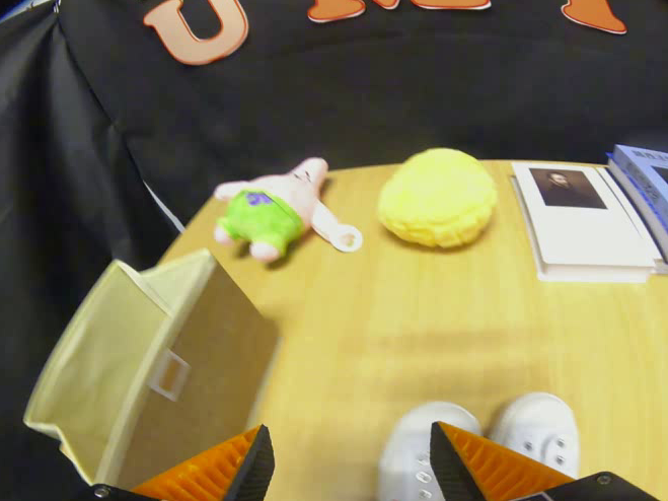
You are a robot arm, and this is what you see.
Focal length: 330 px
Operator: Give an estimate of the distance between the yellow cushion at (438, 196) and point (391, 370). I need it in metres.
Robot: 0.246
Operator: Distance between point (108, 382) and the plush toy at (272, 210) please
I need it in metres.
Robot: 0.353
Operator: Give the pixel coordinates of the tabletop.
Robot: (398, 341)
Operator: Report the point-to-point distance between the storage box at (151, 376) and point (256, 68). I need it in metres.
Robot: 0.740
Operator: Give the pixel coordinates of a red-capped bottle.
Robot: Not visible
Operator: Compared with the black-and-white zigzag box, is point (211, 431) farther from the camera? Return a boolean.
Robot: Not in this picture
